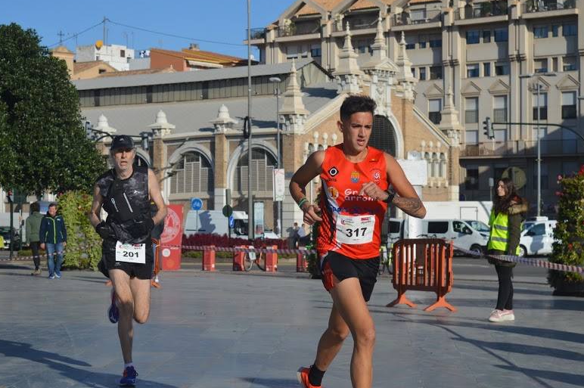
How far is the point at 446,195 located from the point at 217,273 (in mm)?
45767

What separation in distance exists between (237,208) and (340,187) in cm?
5612

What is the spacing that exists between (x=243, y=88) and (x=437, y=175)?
1485 centimetres

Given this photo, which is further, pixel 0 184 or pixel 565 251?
pixel 0 184

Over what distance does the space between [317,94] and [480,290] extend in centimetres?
4771

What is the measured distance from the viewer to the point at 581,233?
18237 millimetres

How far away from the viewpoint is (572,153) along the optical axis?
7964cm

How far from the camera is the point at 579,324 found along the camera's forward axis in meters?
13.5

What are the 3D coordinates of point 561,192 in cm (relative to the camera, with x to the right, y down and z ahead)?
(475, -3, 1880)

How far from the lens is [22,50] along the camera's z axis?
39.9m

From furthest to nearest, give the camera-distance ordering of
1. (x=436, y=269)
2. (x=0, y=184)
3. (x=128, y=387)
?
1. (x=0, y=184)
2. (x=436, y=269)
3. (x=128, y=387)

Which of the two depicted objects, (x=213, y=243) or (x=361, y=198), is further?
(x=213, y=243)

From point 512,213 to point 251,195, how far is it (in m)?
41.7

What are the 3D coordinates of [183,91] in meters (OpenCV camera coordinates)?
(-7.49, -7.09, 73.56)

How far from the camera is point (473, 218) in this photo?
204 feet

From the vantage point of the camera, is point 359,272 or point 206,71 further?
point 206,71

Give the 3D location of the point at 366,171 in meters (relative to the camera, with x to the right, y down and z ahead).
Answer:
(0.48, -0.15, 6.91)

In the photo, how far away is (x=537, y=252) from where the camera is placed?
1801 inches

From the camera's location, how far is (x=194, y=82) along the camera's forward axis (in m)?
72.8

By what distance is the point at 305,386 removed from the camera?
23.7 feet

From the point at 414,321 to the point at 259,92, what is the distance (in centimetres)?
5751

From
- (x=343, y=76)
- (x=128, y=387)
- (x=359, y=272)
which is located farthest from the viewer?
(x=343, y=76)

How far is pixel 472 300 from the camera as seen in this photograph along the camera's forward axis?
1833 centimetres
